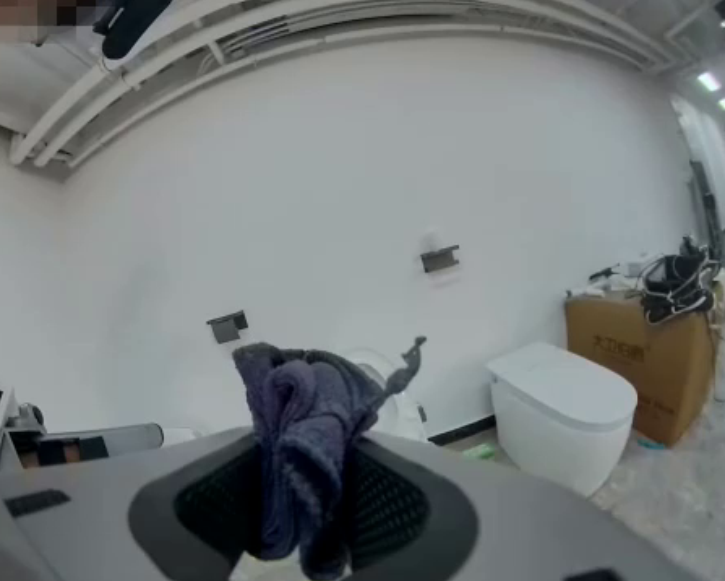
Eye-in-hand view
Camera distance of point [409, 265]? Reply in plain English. Roughly 1.27 m.
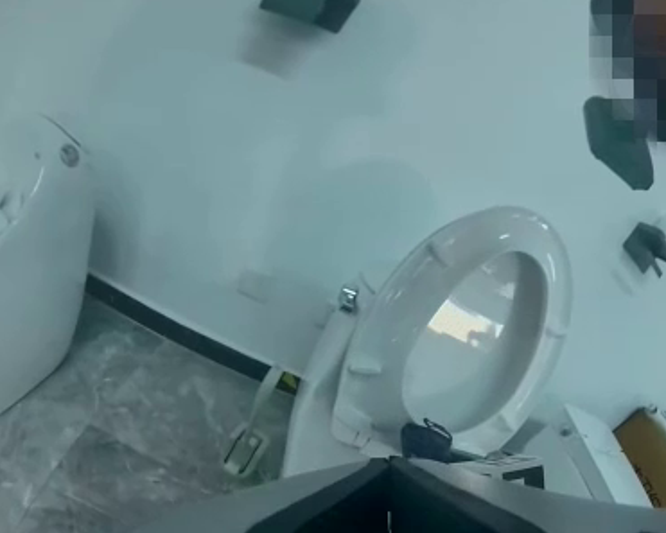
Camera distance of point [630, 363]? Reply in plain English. Roughly 0.64 m.
